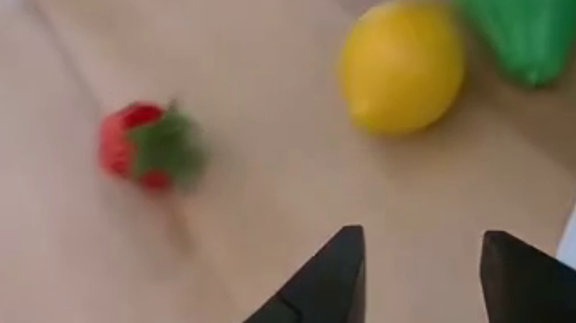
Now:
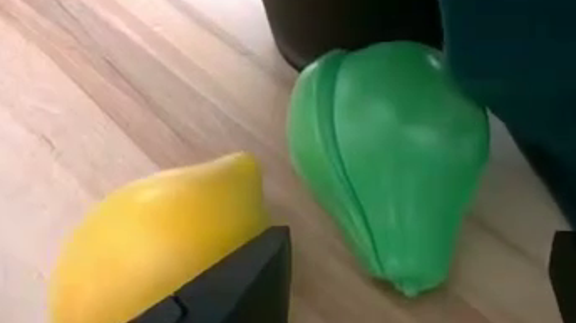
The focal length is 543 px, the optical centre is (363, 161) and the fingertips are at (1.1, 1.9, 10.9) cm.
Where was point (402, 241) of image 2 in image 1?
[527, 39]
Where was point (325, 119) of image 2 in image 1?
out of view
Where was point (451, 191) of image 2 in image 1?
[562, 3]
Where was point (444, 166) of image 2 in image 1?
out of view
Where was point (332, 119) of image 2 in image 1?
out of view
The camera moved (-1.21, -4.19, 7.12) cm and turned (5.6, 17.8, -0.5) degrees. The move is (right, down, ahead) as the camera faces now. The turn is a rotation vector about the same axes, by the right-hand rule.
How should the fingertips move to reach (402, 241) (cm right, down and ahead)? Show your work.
In image 1: (527, 39)
Lens distortion: small
Without the rotation = (527, 39) rotated by (-5.6, -17.8, 0.5) degrees = (353, 99)
Shift in y = 99 - 241 = -142 px
Pixels from centre = 99 - 161 = -62 px
Depth = (focal length * move down - pixels from centre * move ahead) / shift = (543 * (-4.19) - (-62) * 7.12) / (-142) = (-2275.17 - (-441.44)) / (-142) = -1833.73 / (-142) = 12.9 cm
Right of the camera = (x - centre x) * depth / focal length = (402 - 363) * 12.9 / 543 = 0.9 cm
Down from the camera = (y - centre y) * depth / focal length = (241 - 161) * 12.9 / 543 = 1.9 cm
Offset = (right, down, depth) - fingertips = (0.9, 1.9, 12.9) - (1.1, 1.9, 10.9) = (-0.2, 0.0, 2.0) cm
Between the fingers? no
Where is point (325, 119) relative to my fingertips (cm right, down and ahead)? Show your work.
In image 1: out of view, so can't triangulate
Depth: about 12.4 cm
Right of the camera = (x - centre x) * depth / focal length = (325 - 363) * 12.4 / 543 = -0.9 cm
Down from the camera = (y - centre y) * depth / focal length = (119 - 161) * 12.4 / 543 = -1.0 cm
Offset = (right, down, depth) - fingertips = (-0.9, -1.0, 12.4) - (1.1, 1.9, 10.9) = (-2.0, -2.9, 1.5) cm
Between the fingers? no
